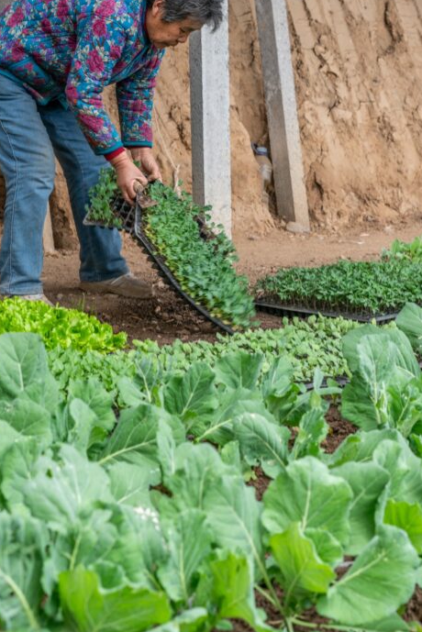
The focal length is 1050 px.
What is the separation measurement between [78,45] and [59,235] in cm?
260

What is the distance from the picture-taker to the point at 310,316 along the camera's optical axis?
4903 millimetres

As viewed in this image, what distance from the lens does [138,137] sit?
215 inches

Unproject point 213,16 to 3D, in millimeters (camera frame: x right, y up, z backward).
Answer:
(12, 1353, -4691)

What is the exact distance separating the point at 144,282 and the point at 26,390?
3137mm

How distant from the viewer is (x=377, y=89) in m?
9.53

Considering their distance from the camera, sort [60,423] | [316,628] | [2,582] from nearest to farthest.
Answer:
1. [2,582]
2. [316,628]
3. [60,423]

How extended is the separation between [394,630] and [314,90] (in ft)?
24.5

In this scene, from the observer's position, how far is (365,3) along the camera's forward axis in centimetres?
954

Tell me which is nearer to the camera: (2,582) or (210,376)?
(2,582)

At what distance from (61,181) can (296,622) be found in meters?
5.55

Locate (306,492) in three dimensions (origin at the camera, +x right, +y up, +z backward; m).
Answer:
(0.18, -0.33, -2.03)

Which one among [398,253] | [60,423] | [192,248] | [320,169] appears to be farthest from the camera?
[320,169]

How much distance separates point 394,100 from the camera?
9655mm

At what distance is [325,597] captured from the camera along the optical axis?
78.8 inches

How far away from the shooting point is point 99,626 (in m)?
1.67

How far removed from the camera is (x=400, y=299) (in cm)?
545

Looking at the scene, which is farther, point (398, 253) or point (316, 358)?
point (398, 253)

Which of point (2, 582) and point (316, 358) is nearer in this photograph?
point (2, 582)

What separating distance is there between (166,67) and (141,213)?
339 cm

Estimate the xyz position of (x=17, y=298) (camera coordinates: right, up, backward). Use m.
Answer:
(-0.80, 0.07, -4.37)

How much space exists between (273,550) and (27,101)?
3706 mm

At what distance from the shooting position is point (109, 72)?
4768 mm
